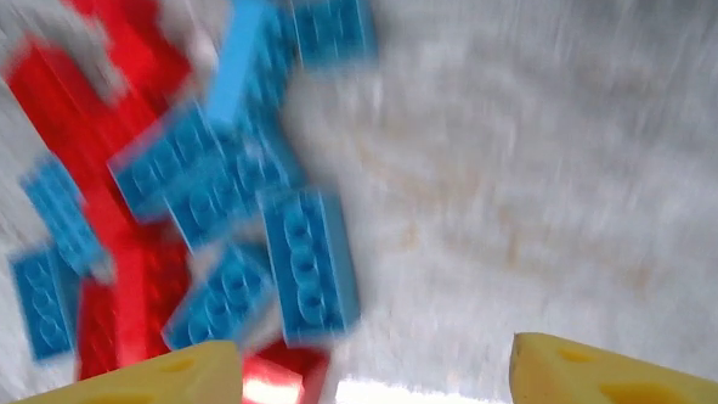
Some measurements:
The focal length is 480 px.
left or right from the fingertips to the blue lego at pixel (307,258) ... left
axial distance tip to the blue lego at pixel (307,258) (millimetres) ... 112
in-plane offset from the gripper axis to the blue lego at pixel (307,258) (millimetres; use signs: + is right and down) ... (-29, 54)
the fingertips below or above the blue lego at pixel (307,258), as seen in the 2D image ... below
